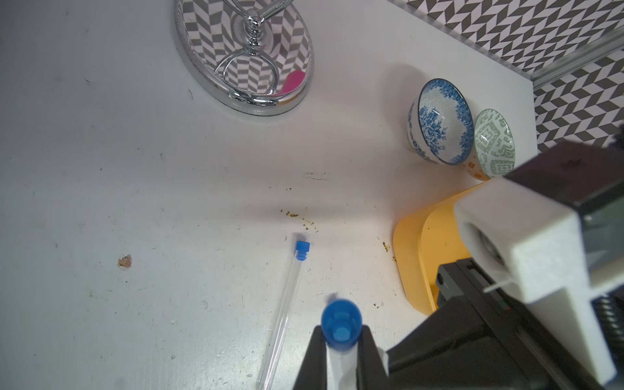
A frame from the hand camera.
Question: The surface at (578, 202) is how far from the camera? Tell me briefly.
Answer: It's roughly 6.2 cm from the lens.

Question: Estimate the distance from the camera to the surface at (423, 58). Tell me briefly.
Answer: About 41.4 cm.

Question: Let me know the depth of the surface at (143, 214). Tell me briefly.
Answer: Somewhere near 20.9 cm.

Question: what depth is the surface at (411, 55) at
Tell me briefly.
Answer: Maybe 39.9 cm.

Question: Give me the depth of the surface at (434, 90). Tell me briefly.
Answer: I'd estimate 34.6 cm.

Question: I'd like the distance from the camera to the surface at (80, 309). Tell me briefly.
Answer: The camera is 18.5 cm from the surface at (80, 309).

Question: depth from camera for the surface at (400, 267)
Tell me briefly.
Answer: 32.3 cm.

